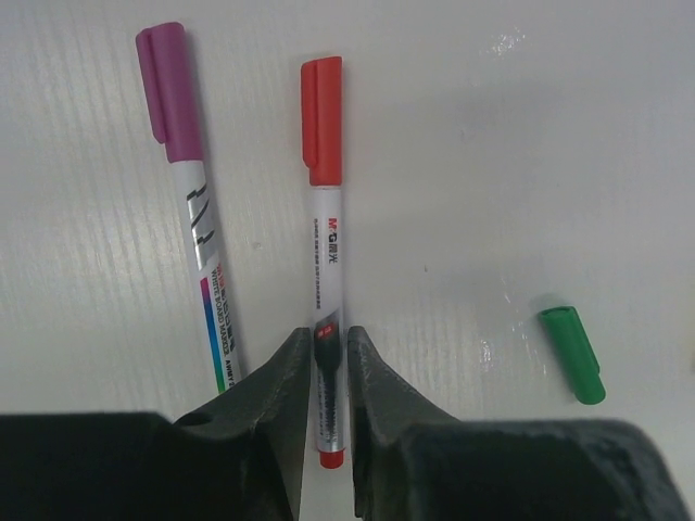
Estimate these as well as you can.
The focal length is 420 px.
Is the green cap at 563,326's pixel column index in the image higher than the purple cap at 163,53's?
[A] yes
[B] no
Answer:
A
Scanning the image from right to left, is the green cap at 563,326 passed before the purple cap at 163,53?
[A] yes
[B] no
Answer:
A
